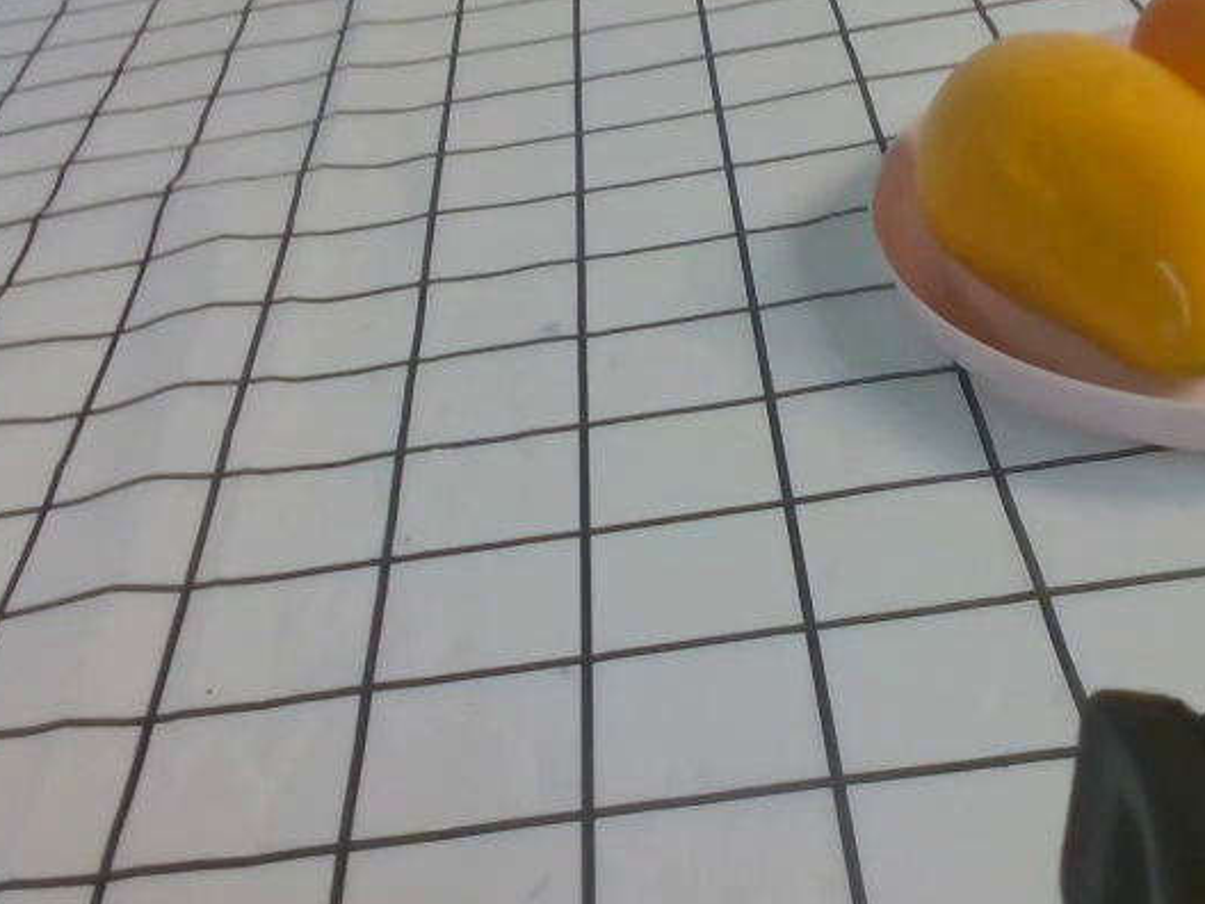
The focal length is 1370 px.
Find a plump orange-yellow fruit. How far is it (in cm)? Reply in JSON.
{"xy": [1080, 176], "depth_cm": 30.2}
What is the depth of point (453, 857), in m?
0.260
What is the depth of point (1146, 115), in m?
0.304
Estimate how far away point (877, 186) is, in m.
0.372
